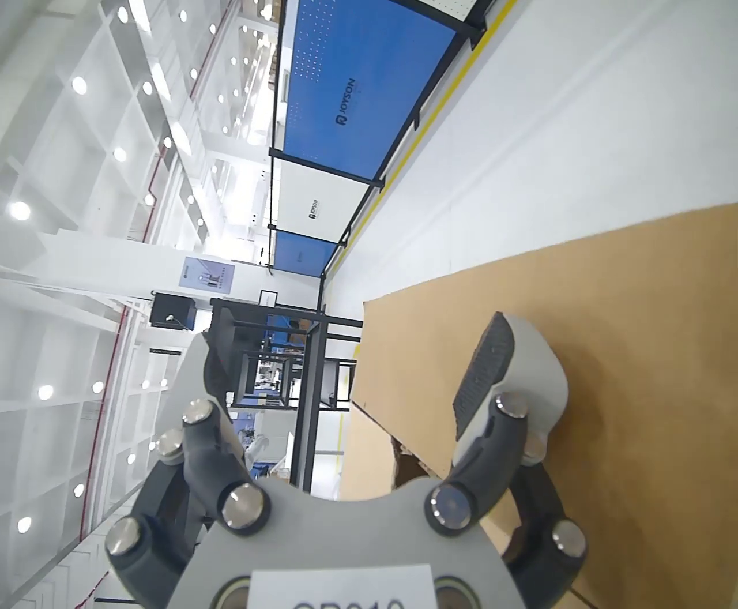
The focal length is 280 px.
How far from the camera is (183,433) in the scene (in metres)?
0.077

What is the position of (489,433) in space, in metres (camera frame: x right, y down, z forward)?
(0.034, 0.032, 0.071)

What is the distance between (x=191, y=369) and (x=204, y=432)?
0.026 meters

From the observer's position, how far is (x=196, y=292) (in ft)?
12.029

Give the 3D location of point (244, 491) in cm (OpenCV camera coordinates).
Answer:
(-2.5, 3.9, 6.1)

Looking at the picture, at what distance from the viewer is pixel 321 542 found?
0.184 ft

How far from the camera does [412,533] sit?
57 mm

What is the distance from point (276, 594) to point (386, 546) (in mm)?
23

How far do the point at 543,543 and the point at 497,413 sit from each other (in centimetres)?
3.2

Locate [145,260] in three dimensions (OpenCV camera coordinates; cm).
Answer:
(-280.3, -66.2, 361.4)

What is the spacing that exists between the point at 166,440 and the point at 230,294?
397.4cm

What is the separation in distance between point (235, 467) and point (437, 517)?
0.047m

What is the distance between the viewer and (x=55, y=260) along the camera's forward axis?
3.406 metres

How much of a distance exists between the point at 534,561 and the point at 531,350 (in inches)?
2.00

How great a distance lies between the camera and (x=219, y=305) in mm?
839

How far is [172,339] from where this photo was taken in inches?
193.14

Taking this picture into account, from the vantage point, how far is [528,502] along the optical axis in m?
0.076

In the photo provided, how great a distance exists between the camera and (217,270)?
12.094 feet
